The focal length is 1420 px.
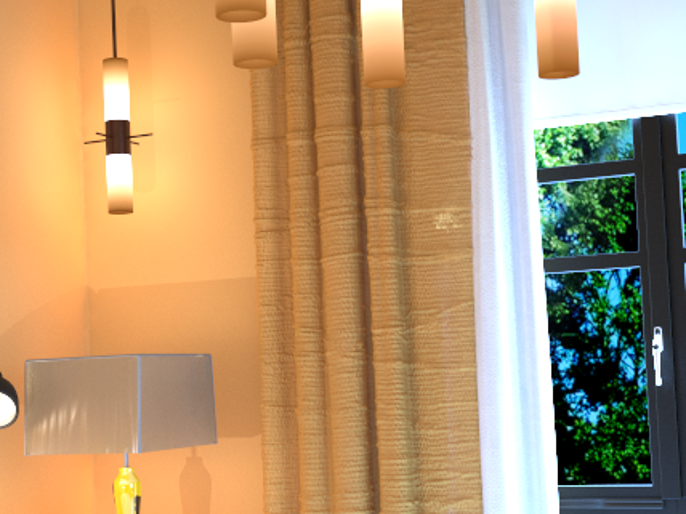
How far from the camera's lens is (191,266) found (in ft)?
16.3

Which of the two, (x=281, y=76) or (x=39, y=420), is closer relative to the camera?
(x=39, y=420)

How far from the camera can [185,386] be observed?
448 centimetres

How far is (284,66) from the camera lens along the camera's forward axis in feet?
15.4

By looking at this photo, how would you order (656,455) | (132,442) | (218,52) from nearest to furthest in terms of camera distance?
(132,442) < (656,455) < (218,52)

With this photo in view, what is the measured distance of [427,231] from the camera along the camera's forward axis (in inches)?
176

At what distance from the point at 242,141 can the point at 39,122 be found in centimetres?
72

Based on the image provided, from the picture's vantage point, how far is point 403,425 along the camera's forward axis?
4.41 meters

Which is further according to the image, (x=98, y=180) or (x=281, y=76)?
(x=98, y=180)

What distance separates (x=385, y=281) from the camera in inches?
175

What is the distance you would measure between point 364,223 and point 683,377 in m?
1.12

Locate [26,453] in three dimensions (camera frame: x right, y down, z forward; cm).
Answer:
(-98, 61, 435)

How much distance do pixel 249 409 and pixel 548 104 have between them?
4.69ft

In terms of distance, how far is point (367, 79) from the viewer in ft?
9.91

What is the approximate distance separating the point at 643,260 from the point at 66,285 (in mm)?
1986

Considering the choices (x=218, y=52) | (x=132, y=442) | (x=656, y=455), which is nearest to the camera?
(x=132, y=442)

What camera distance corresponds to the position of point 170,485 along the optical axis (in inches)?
195

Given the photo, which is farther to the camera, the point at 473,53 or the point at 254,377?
the point at 254,377

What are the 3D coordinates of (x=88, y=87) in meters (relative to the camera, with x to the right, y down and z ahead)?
(-0.93, -0.62, 5.17)

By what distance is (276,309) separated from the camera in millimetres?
4625

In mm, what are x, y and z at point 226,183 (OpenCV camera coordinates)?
(-404, -255, 4926)

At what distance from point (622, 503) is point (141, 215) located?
1.93 metres

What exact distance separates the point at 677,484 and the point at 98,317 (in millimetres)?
2080
